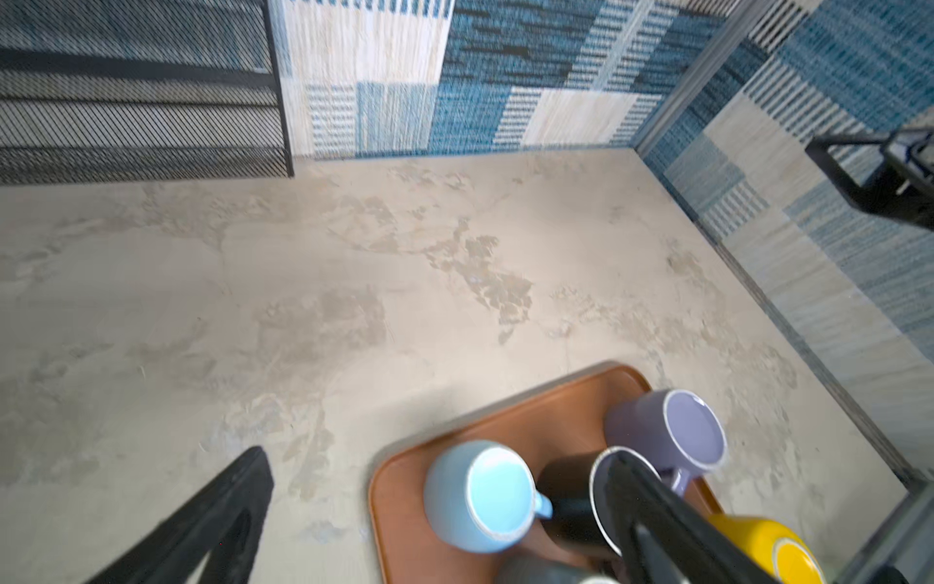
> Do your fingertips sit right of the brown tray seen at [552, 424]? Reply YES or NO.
NO
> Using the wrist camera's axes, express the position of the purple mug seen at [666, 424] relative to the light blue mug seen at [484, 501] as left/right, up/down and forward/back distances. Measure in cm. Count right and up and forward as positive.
(19.4, 1.8, 8.7)
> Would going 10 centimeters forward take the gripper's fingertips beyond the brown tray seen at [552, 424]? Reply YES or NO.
NO
